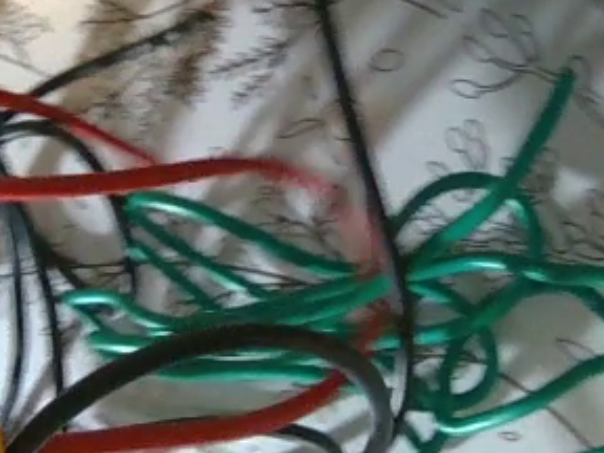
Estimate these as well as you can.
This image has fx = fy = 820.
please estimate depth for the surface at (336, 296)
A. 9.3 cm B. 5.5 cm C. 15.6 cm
C.
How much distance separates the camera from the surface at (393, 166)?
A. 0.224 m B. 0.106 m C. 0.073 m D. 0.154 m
D.
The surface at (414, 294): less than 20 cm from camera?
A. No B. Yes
B.
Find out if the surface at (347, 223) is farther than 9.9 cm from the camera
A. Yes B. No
A.
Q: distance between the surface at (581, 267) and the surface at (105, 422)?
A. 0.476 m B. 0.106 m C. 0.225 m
B.
